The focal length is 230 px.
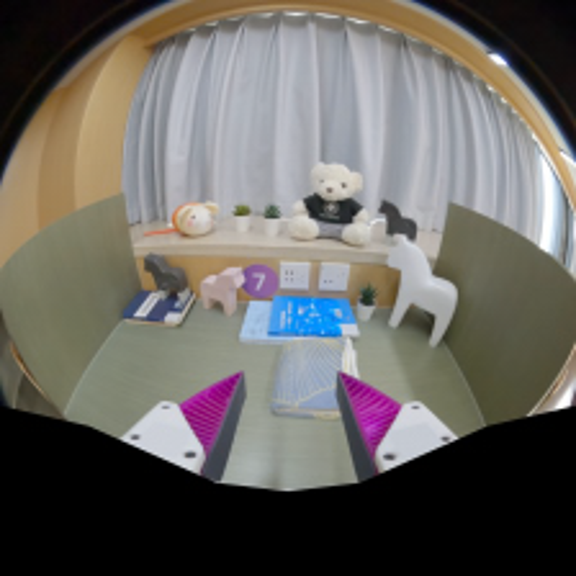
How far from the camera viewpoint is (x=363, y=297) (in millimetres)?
649

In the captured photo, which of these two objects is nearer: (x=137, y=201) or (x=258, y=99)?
(x=258, y=99)

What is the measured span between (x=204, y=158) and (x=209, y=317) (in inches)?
29.53

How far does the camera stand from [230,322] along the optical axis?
0.633 metres

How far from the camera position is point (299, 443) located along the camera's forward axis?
33.5 centimetres

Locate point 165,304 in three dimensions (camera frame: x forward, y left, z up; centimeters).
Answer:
(64.1, 39.1, -5.5)

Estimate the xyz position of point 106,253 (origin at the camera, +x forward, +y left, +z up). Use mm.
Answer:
(508, 555, 104)

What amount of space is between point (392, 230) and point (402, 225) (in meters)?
0.041

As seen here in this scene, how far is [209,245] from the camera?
0.641 metres

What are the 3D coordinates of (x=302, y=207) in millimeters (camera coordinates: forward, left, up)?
(673, -42, 251)

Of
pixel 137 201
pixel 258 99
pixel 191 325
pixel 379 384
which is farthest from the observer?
pixel 137 201

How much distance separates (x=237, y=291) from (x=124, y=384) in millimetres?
452

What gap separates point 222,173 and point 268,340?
29.17 inches

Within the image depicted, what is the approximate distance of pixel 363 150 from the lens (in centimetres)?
77.8

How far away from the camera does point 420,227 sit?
1006 millimetres

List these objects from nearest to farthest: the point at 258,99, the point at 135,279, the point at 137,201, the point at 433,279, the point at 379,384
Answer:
1. the point at 379,384
2. the point at 433,279
3. the point at 135,279
4. the point at 258,99
5. the point at 137,201

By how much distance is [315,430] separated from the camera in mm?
360

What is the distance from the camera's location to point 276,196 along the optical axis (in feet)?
3.045

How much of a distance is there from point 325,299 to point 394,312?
221 mm

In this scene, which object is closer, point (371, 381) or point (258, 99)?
point (371, 381)

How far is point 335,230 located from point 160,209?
0.897m

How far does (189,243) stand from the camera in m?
0.655

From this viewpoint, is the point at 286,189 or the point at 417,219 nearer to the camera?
the point at 286,189
